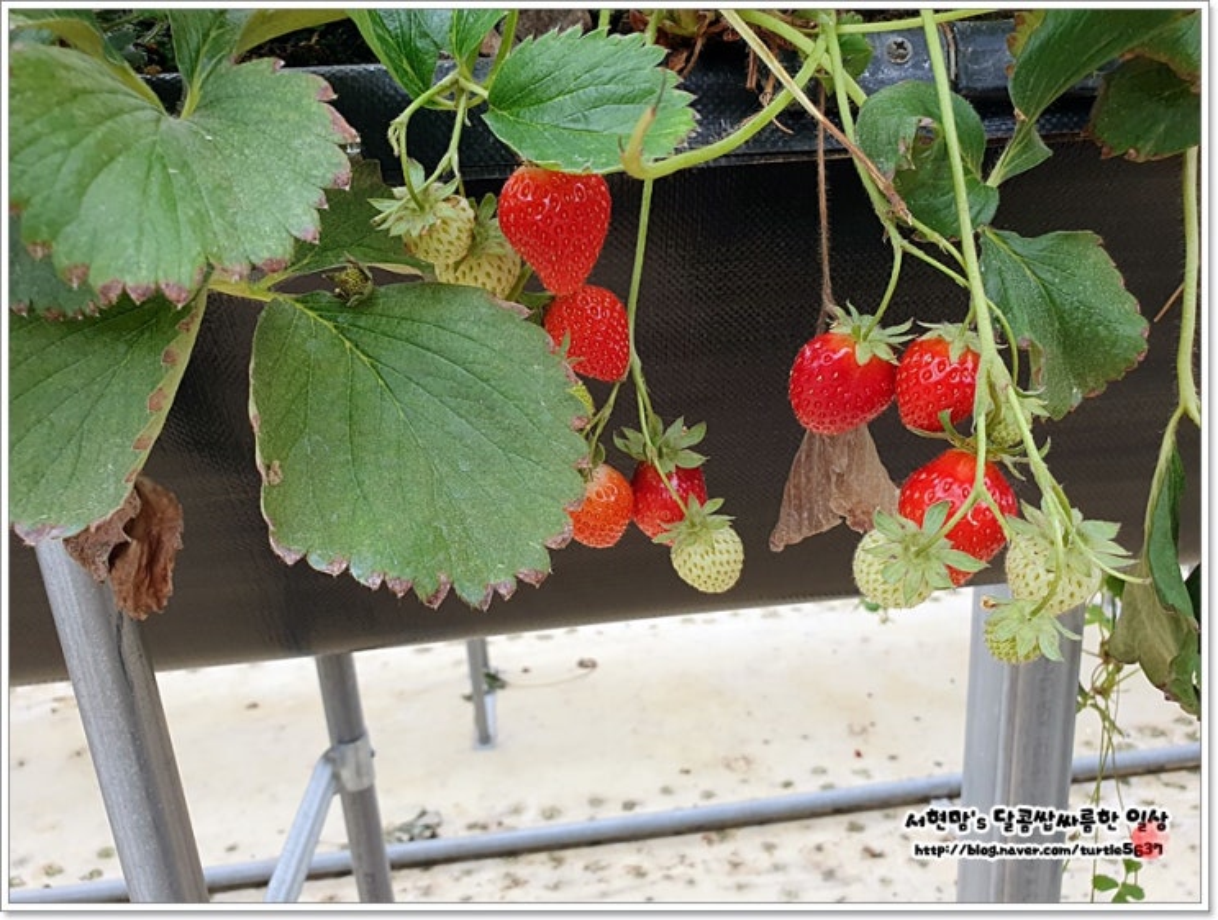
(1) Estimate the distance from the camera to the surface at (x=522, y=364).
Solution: Approximately 513 millimeters
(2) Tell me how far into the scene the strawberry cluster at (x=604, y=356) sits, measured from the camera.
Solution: Approximately 546 millimeters
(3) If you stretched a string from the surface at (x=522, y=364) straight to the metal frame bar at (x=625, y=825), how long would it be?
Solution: Approximately 1116 millimeters
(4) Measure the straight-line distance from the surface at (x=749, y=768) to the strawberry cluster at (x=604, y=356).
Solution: Approximately 1274 millimeters
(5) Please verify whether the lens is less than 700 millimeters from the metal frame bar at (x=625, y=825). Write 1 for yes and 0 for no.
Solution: 0
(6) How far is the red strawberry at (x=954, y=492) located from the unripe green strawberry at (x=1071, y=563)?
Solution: Approximately 43 millimeters
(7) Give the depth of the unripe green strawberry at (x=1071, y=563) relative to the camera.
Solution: Approximately 485 millimeters
